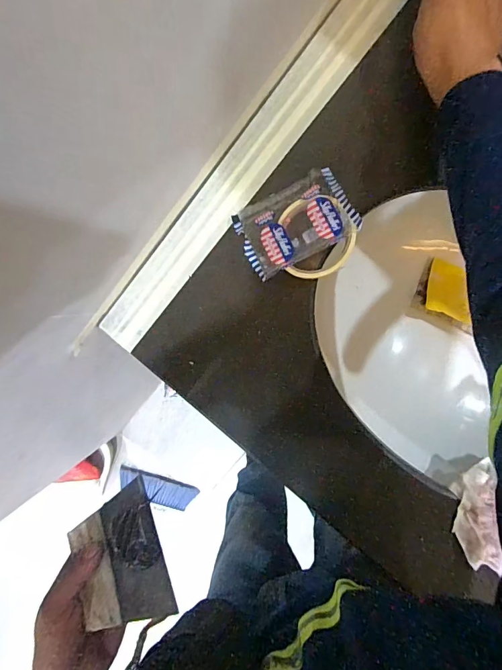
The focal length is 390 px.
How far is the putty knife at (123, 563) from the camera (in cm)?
33.6
